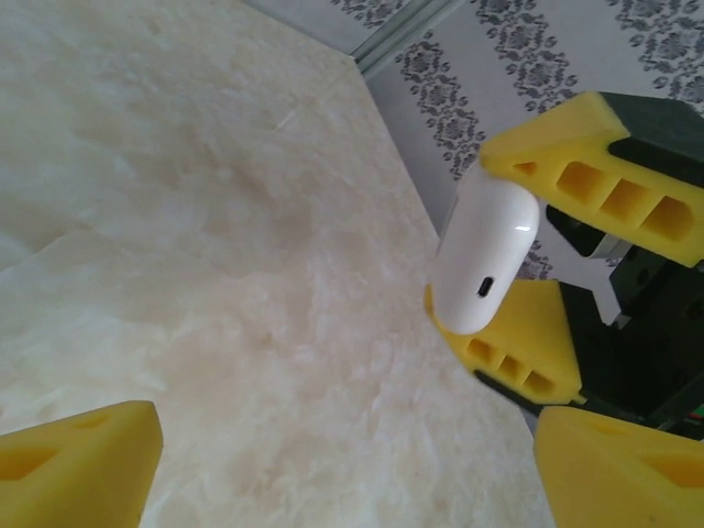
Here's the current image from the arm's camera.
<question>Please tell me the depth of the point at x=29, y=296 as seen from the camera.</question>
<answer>From the viewpoint of this photo, the point at x=29, y=296 is 194 mm away.</answer>
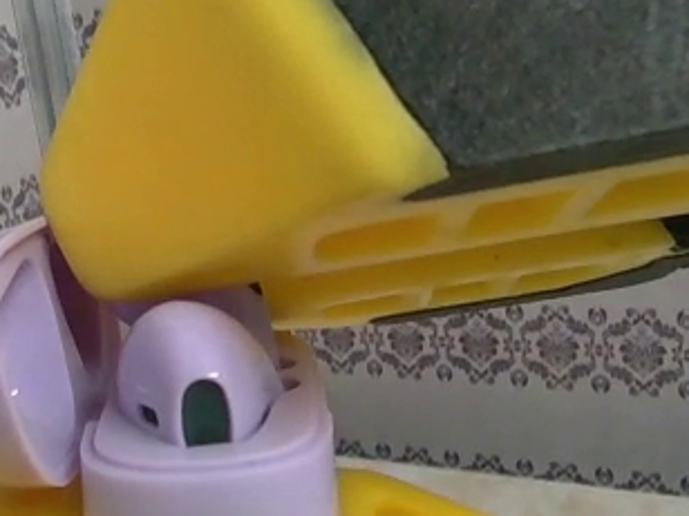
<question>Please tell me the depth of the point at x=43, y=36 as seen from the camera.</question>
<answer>From the viewpoint of this photo, the point at x=43, y=36 is 739 mm away.</answer>
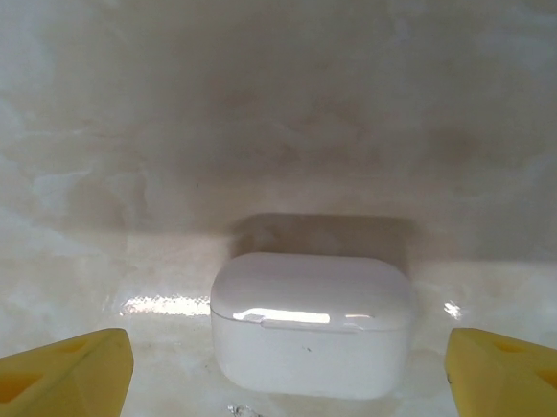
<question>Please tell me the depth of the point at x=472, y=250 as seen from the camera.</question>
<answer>From the viewpoint of this photo, the point at x=472, y=250 is 113 mm away.</answer>
